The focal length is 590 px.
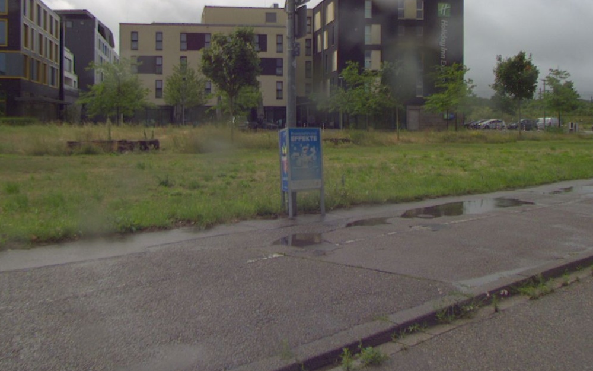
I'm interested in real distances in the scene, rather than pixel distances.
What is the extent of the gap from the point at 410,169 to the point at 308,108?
5319 cm

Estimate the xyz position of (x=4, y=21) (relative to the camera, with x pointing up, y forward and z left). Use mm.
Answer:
(17149, 60556, 32132)

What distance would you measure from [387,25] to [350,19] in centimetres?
458

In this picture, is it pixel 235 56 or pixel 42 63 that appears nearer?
pixel 235 56

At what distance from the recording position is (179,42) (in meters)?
74.2

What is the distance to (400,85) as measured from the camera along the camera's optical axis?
34972 millimetres

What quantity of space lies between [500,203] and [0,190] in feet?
29.0

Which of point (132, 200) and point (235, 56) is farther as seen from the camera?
point (235, 56)

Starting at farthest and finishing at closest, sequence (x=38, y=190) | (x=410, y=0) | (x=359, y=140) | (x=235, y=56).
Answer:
1. (x=410, y=0)
2. (x=359, y=140)
3. (x=235, y=56)
4. (x=38, y=190)

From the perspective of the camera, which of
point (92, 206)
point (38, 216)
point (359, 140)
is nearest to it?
point (38, 216)

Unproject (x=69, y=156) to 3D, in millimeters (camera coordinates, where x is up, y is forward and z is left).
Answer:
(898, 19230, 7656)

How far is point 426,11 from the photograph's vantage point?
70.4m

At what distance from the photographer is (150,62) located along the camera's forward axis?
73.7m

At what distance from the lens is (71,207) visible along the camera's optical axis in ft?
26.9

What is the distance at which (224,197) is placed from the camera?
33.4ft

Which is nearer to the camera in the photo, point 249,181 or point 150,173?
point 249,181

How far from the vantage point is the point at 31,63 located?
67.1 m

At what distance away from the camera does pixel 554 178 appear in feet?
47.2

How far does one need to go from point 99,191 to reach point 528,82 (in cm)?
3636

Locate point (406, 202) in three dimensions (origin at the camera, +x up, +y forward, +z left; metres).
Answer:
(-0.26, 10.43, -1.86)

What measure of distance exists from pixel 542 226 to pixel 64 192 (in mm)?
7506

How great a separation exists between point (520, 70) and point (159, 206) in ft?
122

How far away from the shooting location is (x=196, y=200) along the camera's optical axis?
29.8ft
